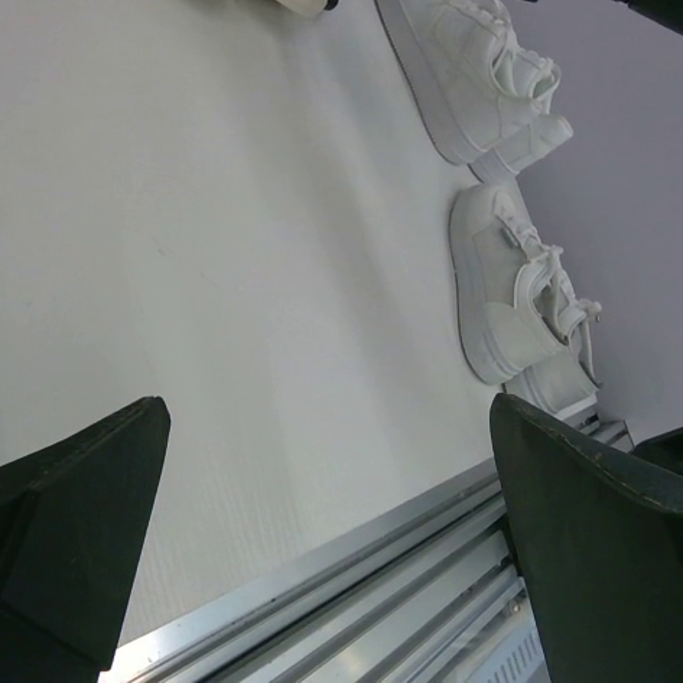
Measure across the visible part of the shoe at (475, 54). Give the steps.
Real size: about 12.3 cm
Edge pixels: (409, 82), (514, 38)
Apparent size = sqrt((514 - 409)^2 + (82 - 38)^2) = 114 px
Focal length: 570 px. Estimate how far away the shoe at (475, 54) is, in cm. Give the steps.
Depth = focal length * real size / apparent size = 570 * 12.3 / 114 = 61.5 cm
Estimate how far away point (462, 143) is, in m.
0.639
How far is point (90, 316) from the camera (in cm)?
29.1
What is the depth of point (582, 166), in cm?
81.5
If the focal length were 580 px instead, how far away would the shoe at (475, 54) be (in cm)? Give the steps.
Depth = focal length * real size / apparent size = 580 * 12.3 / 114 = 62.6 cm
